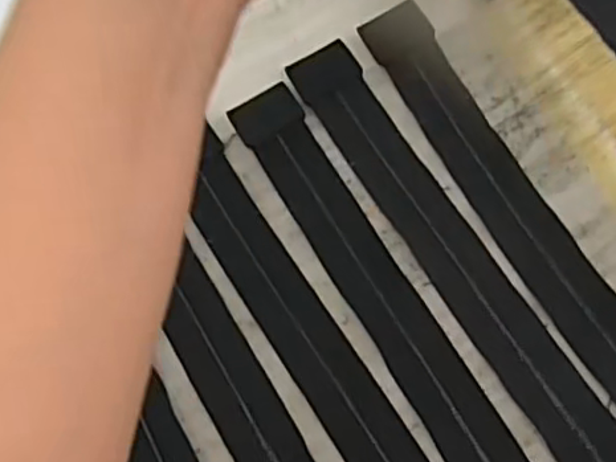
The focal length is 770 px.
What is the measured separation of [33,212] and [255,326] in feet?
0.656

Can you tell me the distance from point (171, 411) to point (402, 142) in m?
0.176

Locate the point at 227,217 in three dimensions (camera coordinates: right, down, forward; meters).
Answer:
(-0.040, -0.006, 0.402)

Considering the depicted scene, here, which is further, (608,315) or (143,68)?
(608,315)

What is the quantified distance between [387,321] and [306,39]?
0.555 ft

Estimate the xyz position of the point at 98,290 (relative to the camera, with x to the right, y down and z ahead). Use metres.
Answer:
(-0.050, 0.015, 0.194)

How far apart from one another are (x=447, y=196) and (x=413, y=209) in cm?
1.8

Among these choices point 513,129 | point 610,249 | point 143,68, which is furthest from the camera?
point 513,129

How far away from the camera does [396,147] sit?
0.403 m

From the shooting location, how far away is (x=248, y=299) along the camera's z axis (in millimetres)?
381

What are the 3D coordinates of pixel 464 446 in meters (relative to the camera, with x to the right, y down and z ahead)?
(0.069, 0.095, 0.328)

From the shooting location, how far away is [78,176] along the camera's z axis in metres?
0.188

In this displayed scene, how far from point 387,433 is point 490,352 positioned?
2.37 inches

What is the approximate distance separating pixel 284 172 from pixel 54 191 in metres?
0.228

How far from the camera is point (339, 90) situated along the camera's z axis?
42.1 centimetres

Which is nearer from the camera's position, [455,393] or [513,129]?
[455,393]

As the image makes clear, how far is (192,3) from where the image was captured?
0.202 m

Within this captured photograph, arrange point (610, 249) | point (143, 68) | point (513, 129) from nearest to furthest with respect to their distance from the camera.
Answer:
point (143, 68)
point (610, 249)
point (513, 129)

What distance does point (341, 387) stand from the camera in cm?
35.0

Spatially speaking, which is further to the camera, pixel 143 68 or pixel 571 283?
pixel 571 283

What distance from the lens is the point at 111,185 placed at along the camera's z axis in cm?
19.4

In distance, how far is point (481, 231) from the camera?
372 mm

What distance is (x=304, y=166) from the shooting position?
0.407m
